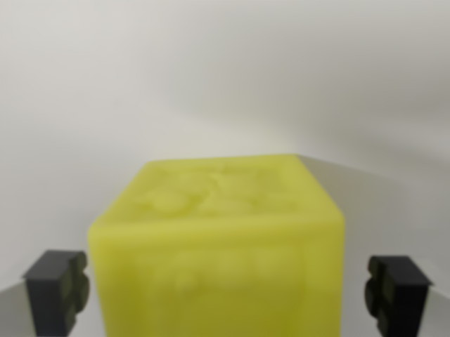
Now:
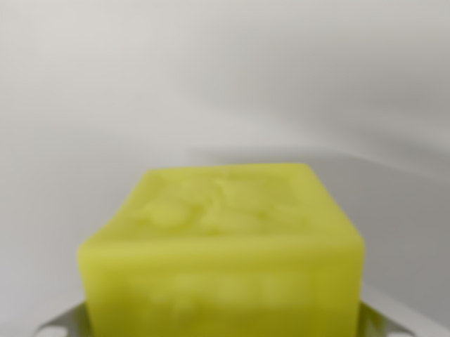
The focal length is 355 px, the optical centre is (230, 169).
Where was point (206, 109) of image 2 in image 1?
[201, 118]
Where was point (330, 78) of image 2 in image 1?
[357, 78]
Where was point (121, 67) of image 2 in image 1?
[95, 65]
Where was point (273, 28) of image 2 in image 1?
[285, 15]
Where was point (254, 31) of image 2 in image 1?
[261, 20]
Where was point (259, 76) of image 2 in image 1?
[268, 76]
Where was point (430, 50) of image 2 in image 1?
out of view
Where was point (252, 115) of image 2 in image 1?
[259, 124]
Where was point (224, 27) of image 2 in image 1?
[224, 13]
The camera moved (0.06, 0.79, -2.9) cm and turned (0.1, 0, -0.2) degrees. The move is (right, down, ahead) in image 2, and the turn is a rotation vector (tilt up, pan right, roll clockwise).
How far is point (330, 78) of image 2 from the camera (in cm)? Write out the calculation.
Match in image 1: (357, 78)
Lens distortion: small
With the camera's turn undone = (357, 78) rotated by (-0.1, 0, 0.2) degrees = (357, 79)
Shift in x = 357 - 330 = 27 px
Pixels from centre = 357 - 230 = 127 px
Depth = (focal length * move right - pixels from centre * move ahead) / shift = (355 * 0.06 - 127 * (-2.9)) / 27 = (21.3 - (-368.3)) / 27 = 389.6 / 27 = 14.4 cm
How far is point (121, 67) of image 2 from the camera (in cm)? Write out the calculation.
Match in image 1: (95, 65)
Lens distortion: small
With the camera's turn undone = (95, 65) rotated by (-0.1, 0, 0.2) degrees = (95, 65)
Shift in x = 95 - 121 = -26 px
Pixels from centre = 95 - 230 = -135 px
Depth = (focal length * move right - pixels from centre * move ahead) / shift = (355 * 0.06 - (-135) * (-2.9)) / (-26) = (21.3 - 391.5) / (-26) = -370.2 / (-26) = 14.2 cm
